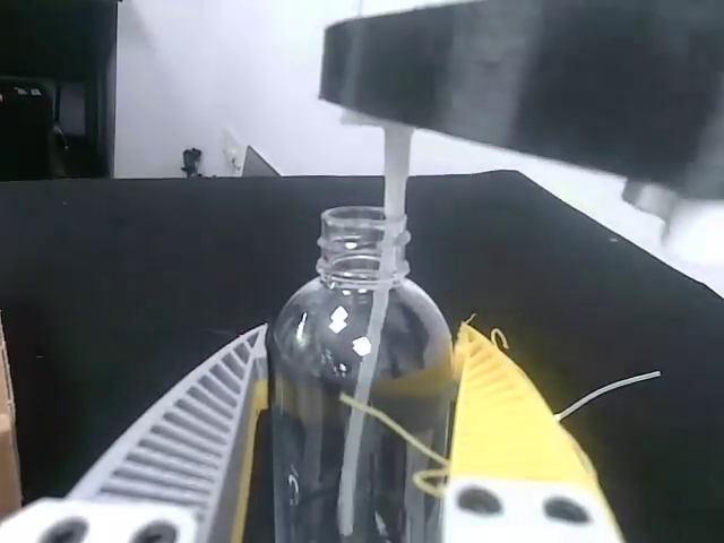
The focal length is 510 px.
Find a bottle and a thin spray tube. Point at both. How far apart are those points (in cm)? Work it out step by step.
Bottle: pixel (318, 344), depth ≈ 11.7 cm
Thin spray tube: pixel (353, 440), depth ≈ 11.7 cm
Difference in the image plane ≈ 2.3 cm
Depth difference = 11.7 - 11.7 = 0.0 cm
Distance = sqrt(difference in the image plane^2 + depth difference^2) = sqrt(2.3^2 + 0.0^2) = 2.3 cm
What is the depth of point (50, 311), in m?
0.331
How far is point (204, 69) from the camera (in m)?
1.353
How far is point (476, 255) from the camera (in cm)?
58.0
